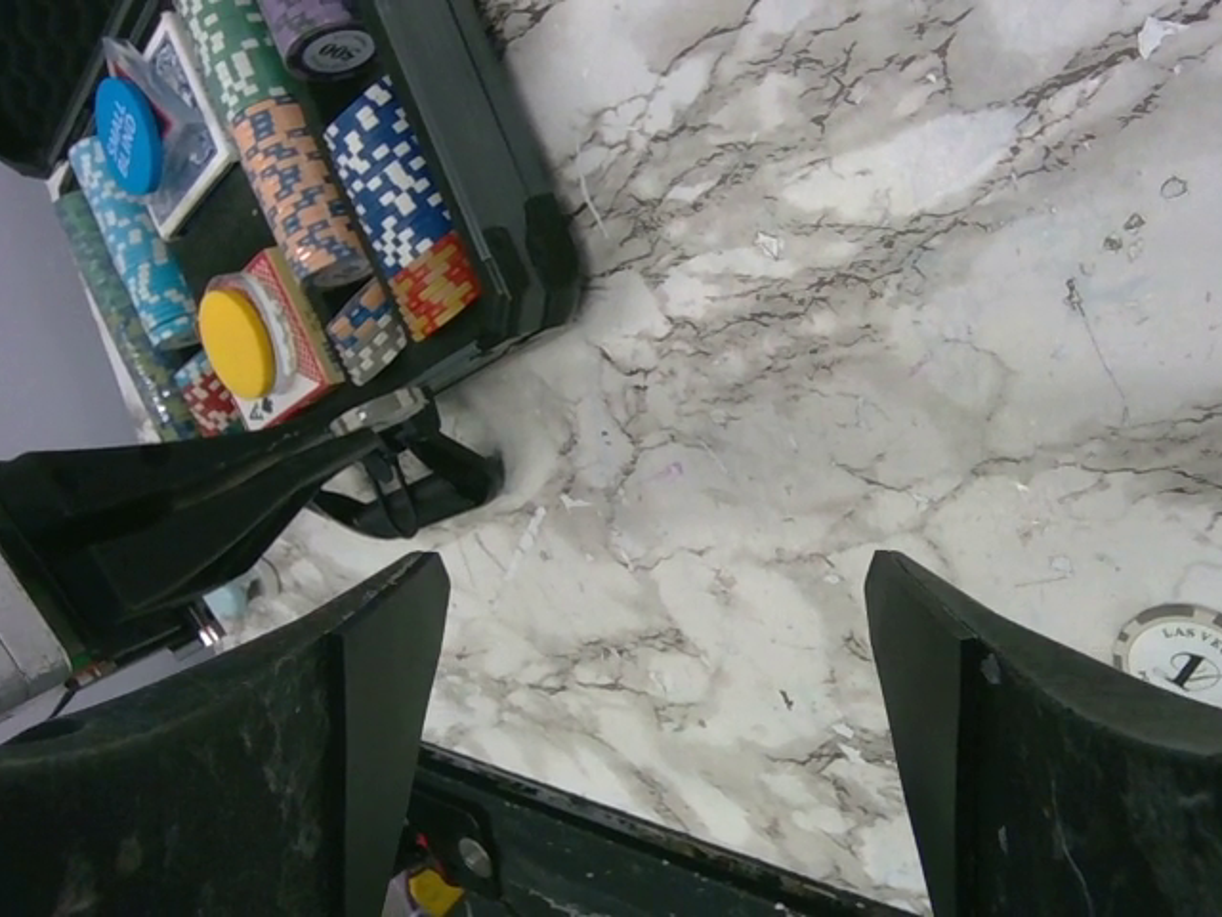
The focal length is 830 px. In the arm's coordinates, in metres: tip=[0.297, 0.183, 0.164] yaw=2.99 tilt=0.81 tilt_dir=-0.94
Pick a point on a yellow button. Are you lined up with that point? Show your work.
Yellow button: at (235, 342)
Where the gripper would land if it went straight down: (953, 394)
Offset right in the image ≈ -0.290 m
Offset up in the image ≈ -0.001 m
Image right, in the arm's axes = (cos(yaw), sin(yaw)) = (cos(2.99), sin(2.99)) = (-0.989, 0.151)
Image up, in the arm's axes = (-sin(yaw), cos(yaw)) = (-0.151, -0.989)
Move = offset right * image right + offset up * image up = -0.290 * (-0.989, 0.151) + (-0.001) * (-0.151, -0.989) = (0.287, -0.043) m
Goal = tip + move = (0.297, 0.183) + (0.287, -0.043) = (0.584, 0.140) m
Length of the move = sqrt(0.287^2 + (-0.043)^2) = 0.290 m
Lined up (within 0.02 m)? 0.290 >= 0.02, so no
